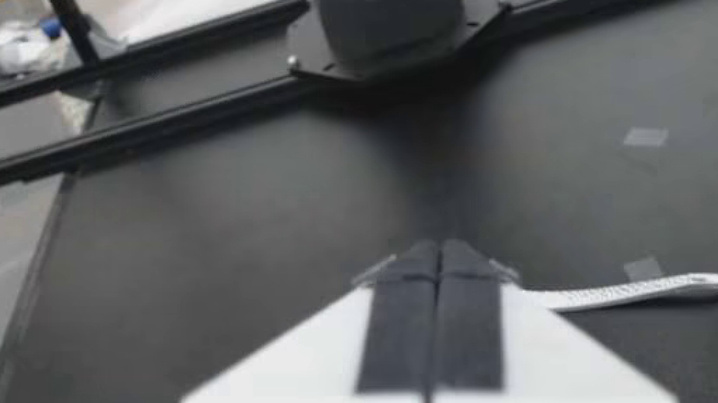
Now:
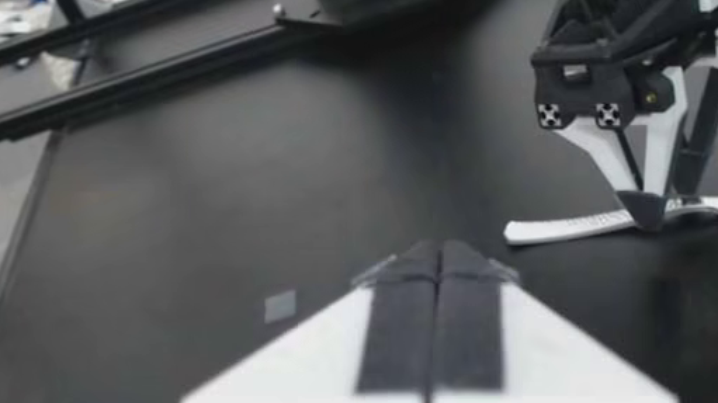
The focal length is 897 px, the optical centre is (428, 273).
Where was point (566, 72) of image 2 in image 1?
moved
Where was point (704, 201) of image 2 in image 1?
[712, 278]
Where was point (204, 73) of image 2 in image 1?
[217, 121]
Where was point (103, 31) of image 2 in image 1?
[117, 72]
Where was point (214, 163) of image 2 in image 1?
[226, 215]
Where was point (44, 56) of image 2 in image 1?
[56, 96]
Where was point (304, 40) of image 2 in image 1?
[318, 91]
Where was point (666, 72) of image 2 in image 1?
moved
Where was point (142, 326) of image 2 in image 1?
[154, 381]
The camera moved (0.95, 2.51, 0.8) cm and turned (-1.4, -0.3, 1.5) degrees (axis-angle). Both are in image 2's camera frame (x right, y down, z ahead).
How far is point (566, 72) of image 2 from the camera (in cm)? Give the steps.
Match in image 1: it moved, so can't triangulate
Estimated depth ≈ 39.2 cm
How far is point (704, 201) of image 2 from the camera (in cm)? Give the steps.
Match in image 1: (712, 278)
Lens distortion: small
Without the rotation = (712, 278) rotated by (1.4, 0.3, -1.5) degrees = (717, 249)
Parallax in y = 249 - 201 = 48 px
Pixels from centre = 249 - 273 = -24 px
Depth = (focal length * move down - pixels from centre * move ahead) / parallax = (897 * 2.51 - (-24) * 0.8) / 48 = (2251.47 - (-19.2)) / 48 = 2270.67 / 48 = 47.3 cm
